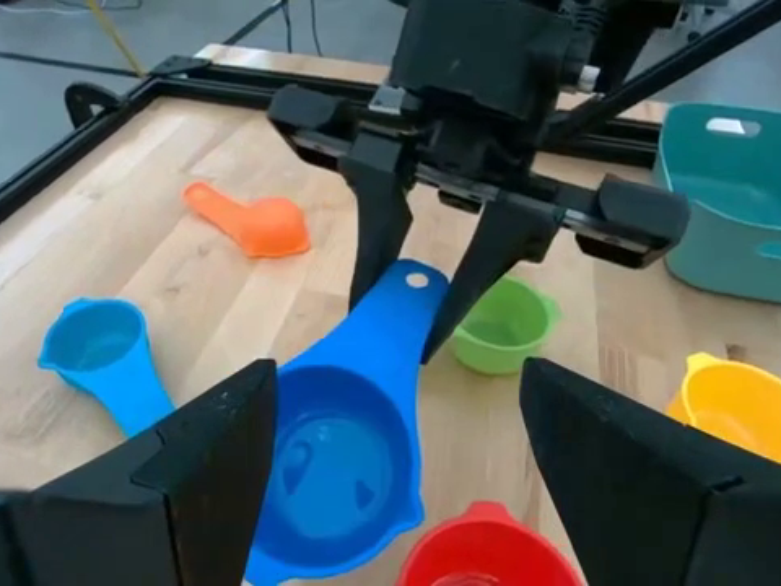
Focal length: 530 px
Q: In the camera view, is neither 'the gripper is left of the yellow cup at 734,401' nor 'the yellow cup at 734,401 is right of the gripper' false?
A: yes
Q: Sliding the yellow cup at 734,401 away from the green cup at 503,331? Push it right or left, as the camera sees it?
A: right
